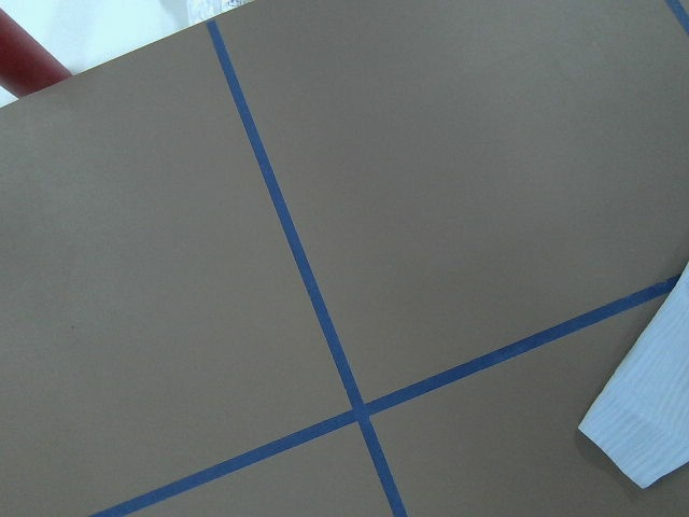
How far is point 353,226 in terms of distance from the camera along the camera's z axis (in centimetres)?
43.5

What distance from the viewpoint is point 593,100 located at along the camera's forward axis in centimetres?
43.8

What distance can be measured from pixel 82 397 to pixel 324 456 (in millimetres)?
213

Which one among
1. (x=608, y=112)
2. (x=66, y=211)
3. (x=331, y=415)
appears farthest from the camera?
(x=66, y=211)

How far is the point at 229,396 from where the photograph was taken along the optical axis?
41.4 cm

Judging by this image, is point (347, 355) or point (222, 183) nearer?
point (347, 355)

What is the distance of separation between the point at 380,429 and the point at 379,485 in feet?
0.14

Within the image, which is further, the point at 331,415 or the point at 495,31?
the point at 495,31

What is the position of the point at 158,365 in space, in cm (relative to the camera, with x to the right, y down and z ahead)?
(-15.8, 8.8, 42.5)

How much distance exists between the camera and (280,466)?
0.40 meters

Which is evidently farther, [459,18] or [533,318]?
[459,18]

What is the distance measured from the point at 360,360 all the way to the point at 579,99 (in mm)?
297

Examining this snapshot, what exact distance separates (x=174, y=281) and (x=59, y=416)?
148 millimetres

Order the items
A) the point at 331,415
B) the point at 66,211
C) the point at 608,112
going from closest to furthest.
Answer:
1. the point at 331,415
2. the point at 608,112
3. the point at 66,211

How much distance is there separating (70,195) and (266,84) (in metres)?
0.21

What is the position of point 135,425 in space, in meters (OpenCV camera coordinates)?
(-0.175, 0.137, 0.416)

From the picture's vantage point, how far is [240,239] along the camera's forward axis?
44.1 centimetres

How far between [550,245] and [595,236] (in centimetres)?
3.7

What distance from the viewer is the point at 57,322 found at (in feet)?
1.45

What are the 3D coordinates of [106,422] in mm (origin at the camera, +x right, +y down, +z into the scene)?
(-200, 135, 419)

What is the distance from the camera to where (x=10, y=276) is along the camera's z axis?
45.4 cm

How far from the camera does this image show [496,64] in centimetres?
45.3

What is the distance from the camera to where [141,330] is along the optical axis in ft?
1.42
